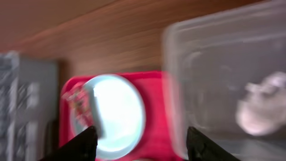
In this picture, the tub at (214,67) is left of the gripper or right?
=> It's right for the tub at (214,67).
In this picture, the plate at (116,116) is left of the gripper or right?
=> It's left for the plate at (116,116).
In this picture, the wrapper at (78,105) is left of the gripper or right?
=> It's left for the wrapper at (78,105).
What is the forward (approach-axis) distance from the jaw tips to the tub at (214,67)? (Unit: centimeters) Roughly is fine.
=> 19 cm ahead.
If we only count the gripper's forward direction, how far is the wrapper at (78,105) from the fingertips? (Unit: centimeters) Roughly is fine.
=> Approx. 21 cm.
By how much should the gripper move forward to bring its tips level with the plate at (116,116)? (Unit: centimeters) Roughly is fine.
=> That'd be 19 cm.
